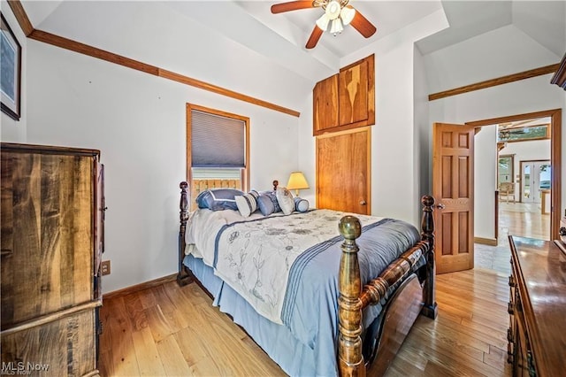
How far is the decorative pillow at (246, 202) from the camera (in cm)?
256.4
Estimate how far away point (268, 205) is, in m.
2.642
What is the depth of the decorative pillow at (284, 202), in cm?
275.0
